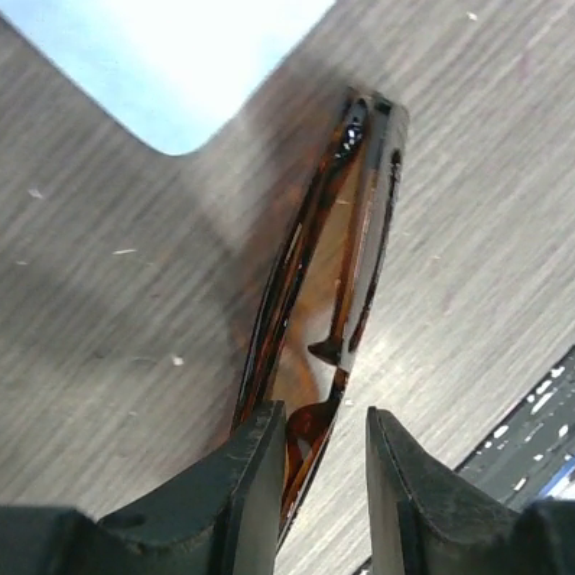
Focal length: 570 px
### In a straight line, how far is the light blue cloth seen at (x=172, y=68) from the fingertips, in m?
0.088 m

